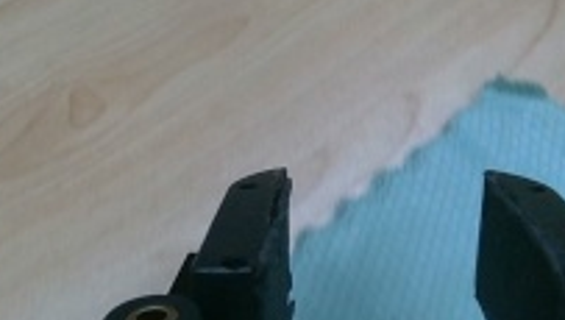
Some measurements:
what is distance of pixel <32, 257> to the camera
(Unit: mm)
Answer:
160 millimetres
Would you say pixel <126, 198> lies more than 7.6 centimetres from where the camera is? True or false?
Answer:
true
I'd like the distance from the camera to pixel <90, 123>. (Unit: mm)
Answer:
183 millimetres
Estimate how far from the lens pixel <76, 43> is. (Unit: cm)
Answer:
20.1 centimetres
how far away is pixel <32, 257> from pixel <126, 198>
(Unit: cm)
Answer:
2.8 centimetres
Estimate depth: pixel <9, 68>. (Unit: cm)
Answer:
19.6 centimetres
